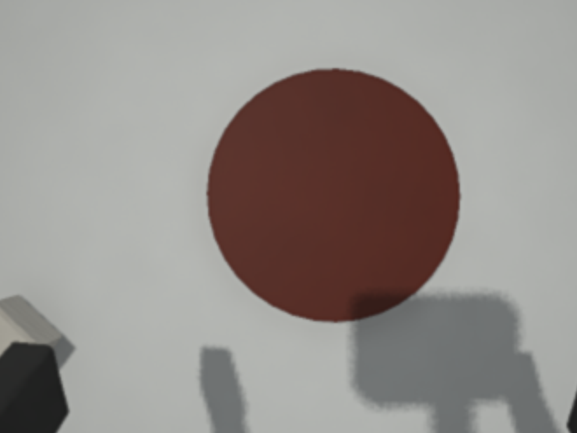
Give the lateral move that would center the gripper on the cube. Use centimeters. A rough figure will do.
=> Left by 10 centimeters.
How far ahead of the fingertips, in the direction they point, is the cube (centimeters)? A rough figure will do.
=> 6 centimeters.
Is the fingertip distance to the coaster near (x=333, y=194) shorter than 20 centimeters? Yes or no?
=> Yes.
